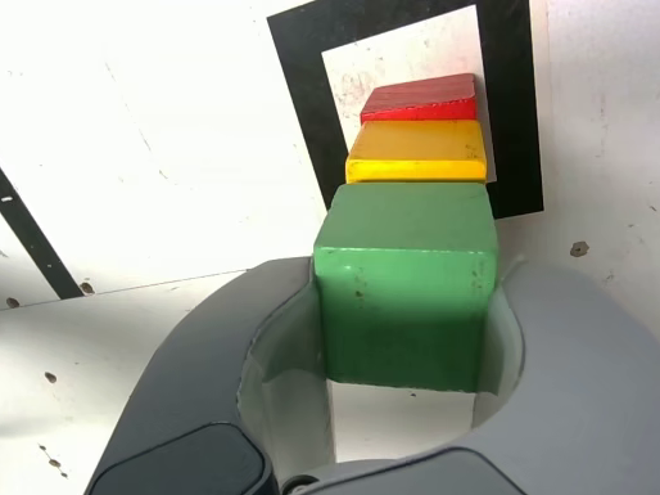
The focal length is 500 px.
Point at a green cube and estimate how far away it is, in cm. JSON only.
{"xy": [405, 250], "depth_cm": 10.5}
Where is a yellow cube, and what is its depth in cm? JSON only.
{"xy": [393, 151], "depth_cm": 14.9}
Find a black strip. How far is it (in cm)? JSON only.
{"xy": [45, 260], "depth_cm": 30.4}
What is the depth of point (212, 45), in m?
0.21
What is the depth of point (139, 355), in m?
0.34
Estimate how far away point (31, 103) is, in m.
0.24
